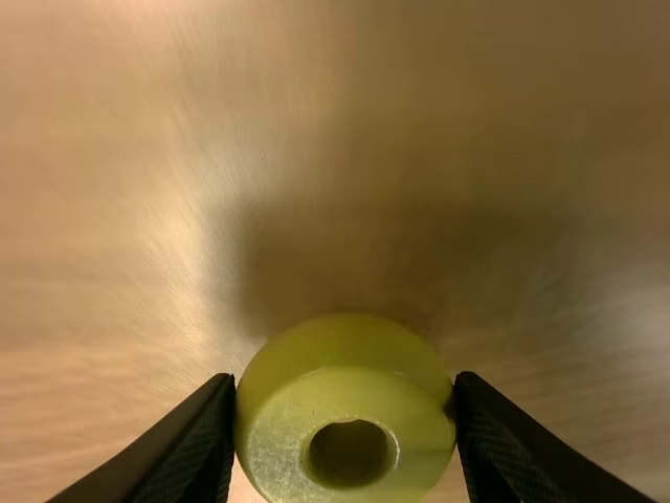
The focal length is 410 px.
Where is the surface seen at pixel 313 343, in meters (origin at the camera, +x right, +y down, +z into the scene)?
(-0.005, 0.019, 0.081)

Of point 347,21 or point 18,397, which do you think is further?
point 18,397

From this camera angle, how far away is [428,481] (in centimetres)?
8.4

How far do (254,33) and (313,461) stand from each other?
9.2 cm

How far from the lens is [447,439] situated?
8.1cm

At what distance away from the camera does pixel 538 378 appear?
119mm

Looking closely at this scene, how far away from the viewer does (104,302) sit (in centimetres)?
10.5

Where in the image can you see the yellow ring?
(270, 441)

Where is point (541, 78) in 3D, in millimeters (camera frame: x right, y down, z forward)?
(46, -39, 93)

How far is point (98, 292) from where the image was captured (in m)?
0.10

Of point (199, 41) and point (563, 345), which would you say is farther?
point (563, 345)

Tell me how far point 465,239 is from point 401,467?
0.182ft

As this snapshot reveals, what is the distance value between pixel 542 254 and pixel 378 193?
0.05 meters

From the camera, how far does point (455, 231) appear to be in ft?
0.34

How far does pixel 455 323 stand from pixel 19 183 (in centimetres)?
11.4

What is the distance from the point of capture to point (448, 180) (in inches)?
3.91

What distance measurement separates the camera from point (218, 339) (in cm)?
11.0
